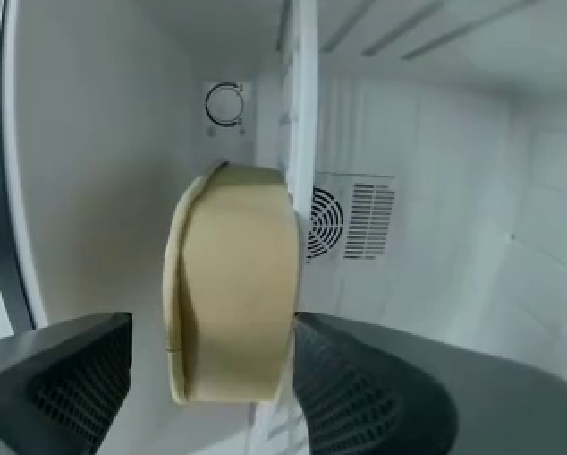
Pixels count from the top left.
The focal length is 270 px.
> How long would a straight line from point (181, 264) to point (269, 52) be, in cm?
22.0 centimeters
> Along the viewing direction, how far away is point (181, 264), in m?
0.100 meters
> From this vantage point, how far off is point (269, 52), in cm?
22.4 centimeters
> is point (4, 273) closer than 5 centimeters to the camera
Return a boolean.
False
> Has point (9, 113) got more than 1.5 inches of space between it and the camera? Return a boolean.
True
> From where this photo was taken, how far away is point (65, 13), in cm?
6.6 centimeters
